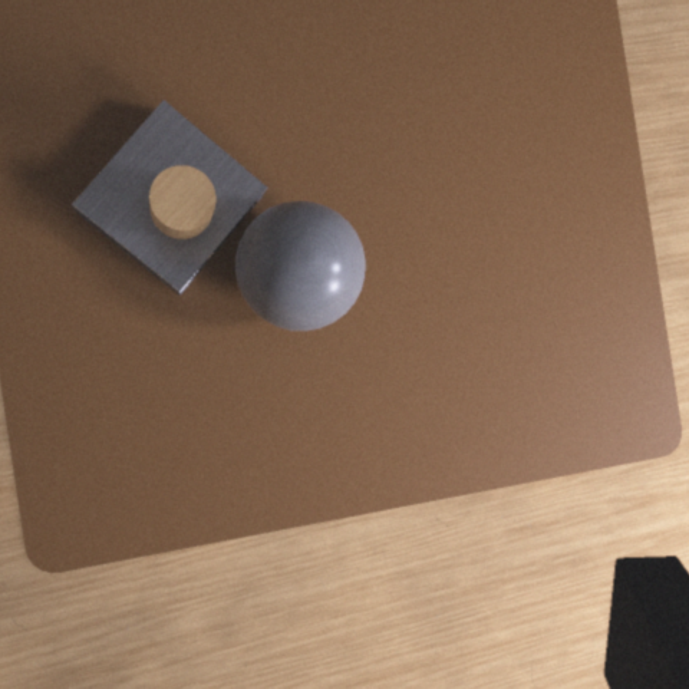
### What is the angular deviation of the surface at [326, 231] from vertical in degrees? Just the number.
61

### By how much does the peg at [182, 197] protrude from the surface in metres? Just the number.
0.028

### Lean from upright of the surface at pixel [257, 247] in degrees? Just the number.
39

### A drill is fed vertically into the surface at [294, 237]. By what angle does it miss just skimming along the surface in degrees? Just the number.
67

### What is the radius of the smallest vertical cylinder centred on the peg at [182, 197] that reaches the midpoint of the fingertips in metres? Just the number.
0.116

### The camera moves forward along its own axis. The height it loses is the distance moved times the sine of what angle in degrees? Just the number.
78

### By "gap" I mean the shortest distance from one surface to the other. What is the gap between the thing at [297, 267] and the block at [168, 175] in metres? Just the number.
0.007

